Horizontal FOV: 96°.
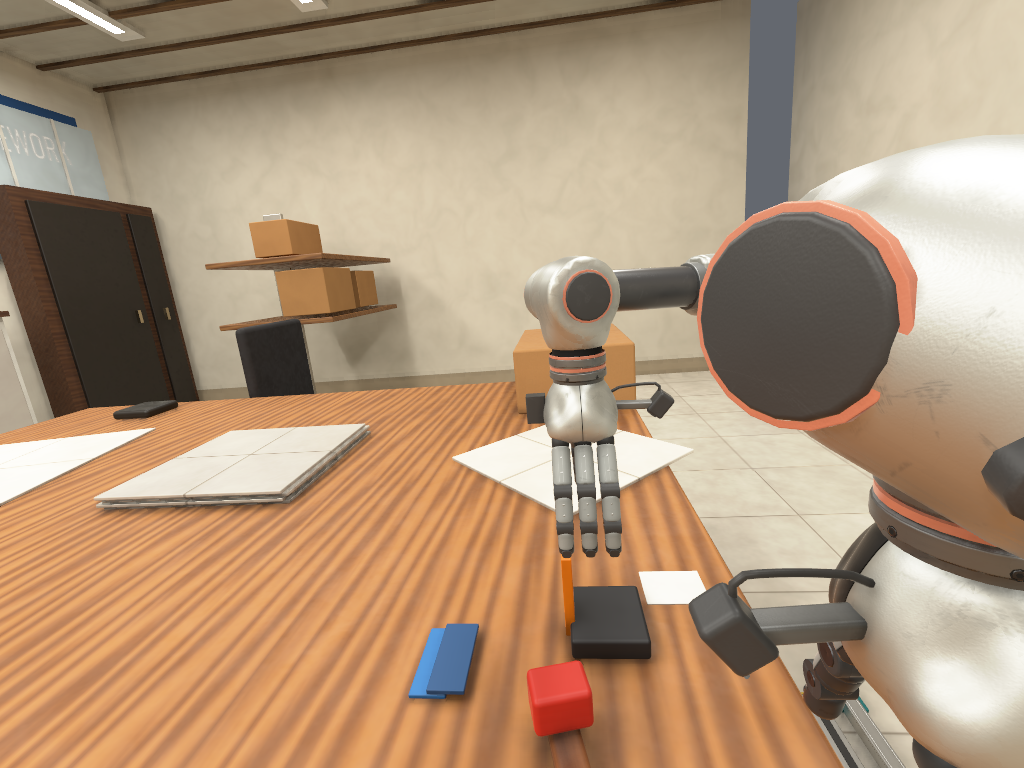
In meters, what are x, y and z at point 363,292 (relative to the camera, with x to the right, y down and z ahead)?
(-1.600, -0.986, 4.941)

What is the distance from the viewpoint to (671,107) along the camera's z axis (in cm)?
510.8

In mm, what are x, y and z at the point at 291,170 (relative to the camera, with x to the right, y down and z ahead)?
(-2720, -2634, 5655)

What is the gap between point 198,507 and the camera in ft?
4.43

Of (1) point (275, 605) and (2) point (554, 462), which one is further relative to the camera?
(1) point (275, 605)

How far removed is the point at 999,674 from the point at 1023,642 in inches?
0.45

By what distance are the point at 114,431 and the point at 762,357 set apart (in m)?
3.00

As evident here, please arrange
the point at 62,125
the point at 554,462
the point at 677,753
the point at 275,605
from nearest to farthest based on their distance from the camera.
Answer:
the point at 554,462 < the point at 677,753 < the point at 275,605 < the point at 62,125

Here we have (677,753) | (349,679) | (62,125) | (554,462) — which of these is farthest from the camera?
(62,125)

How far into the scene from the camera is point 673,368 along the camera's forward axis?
227.23 inches

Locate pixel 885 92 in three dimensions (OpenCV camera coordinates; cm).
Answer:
(309.8, -241.8, 380.2)

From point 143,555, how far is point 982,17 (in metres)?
5.11

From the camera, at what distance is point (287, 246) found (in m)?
4.32

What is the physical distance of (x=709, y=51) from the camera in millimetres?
4950

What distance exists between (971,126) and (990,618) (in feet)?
14.73

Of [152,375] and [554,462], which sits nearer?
[554,462]

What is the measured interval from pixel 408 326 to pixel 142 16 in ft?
12.46

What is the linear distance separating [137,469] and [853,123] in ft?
19.23

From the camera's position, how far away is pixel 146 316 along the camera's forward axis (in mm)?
5623

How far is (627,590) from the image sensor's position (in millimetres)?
796

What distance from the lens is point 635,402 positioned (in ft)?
1.57

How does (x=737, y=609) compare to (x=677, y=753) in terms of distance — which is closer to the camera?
(x=737, y=609)

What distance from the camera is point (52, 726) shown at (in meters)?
0.67
